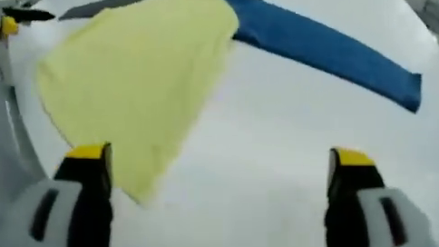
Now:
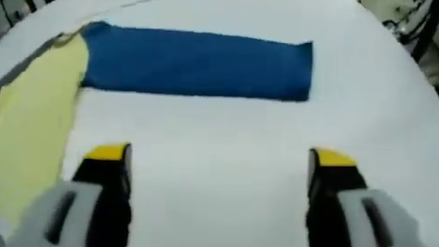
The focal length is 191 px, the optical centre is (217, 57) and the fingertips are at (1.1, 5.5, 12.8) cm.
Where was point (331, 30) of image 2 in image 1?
[432, 70]
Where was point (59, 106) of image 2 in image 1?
[194, 49]
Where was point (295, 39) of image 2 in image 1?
[408, 67]
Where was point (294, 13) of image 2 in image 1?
[406, 46]
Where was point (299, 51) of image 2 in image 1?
[412, 76]
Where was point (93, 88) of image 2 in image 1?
[246, 43]
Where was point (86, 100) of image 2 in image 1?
[236, 52]
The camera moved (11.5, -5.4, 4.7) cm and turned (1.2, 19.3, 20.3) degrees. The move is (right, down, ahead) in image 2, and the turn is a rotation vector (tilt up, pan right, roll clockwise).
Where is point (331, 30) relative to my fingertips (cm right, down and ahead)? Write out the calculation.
Same point in image 1: (432, 70)
Lens distortion: too large to triangulate
Depth ~ 24.7 cm
Right of the camera ~ 17.0 cm
Down from the camera ~ -4.1 cm
From the fingertips = (right, down, depth) - fingertips = (17.0, -4.1, 24.7) - (1.1, 5.5, 12.8) = (15.9, -9.6, 11.9) cm
Would closing now pinch that exact spot? no
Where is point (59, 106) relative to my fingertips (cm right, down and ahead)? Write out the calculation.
Same point in image 1: (194, 49)
Lens distortion: too large to triangulate
Depth ~ 18.5 cm
Right of the camera ~ -21.2 cm
Down from the camera ~ 6.5 cm
From the fingertips = (right, down, depth) - fingertips = (-21.2, 6.5, 18.5) - (1.1, 5.5, 12.8) = (-22.3, 1.0, 5.7) cm
Would closing now pinch that exact spot? no
